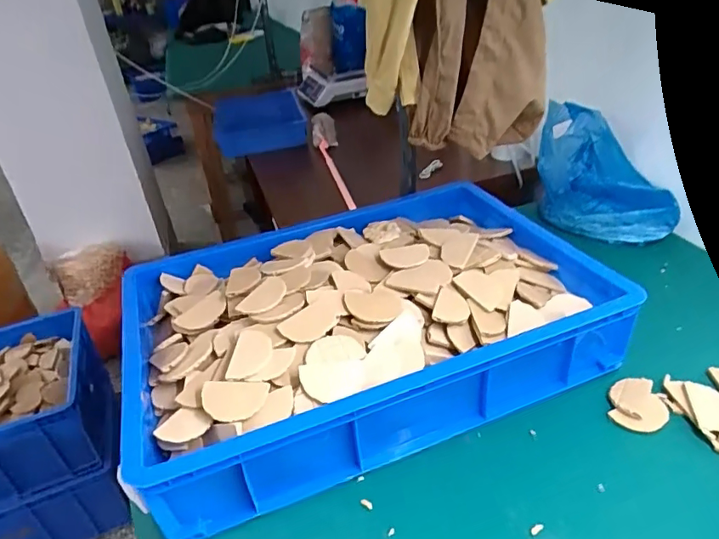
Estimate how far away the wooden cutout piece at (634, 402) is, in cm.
63.0
